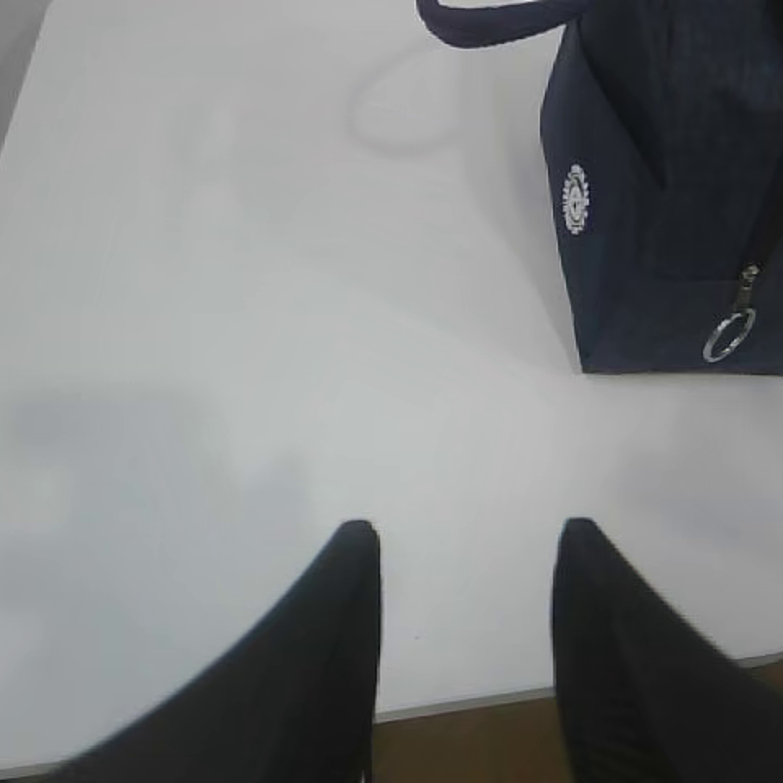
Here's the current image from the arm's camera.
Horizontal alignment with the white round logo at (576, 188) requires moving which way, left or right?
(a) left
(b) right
b

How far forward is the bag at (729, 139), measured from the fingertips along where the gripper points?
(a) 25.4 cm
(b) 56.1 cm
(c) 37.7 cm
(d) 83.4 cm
a

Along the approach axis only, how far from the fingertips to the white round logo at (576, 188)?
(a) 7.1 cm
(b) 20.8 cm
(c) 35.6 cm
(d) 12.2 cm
c

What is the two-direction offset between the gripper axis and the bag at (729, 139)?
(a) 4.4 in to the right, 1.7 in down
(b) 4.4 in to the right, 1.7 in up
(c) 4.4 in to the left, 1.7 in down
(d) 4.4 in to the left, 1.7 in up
b

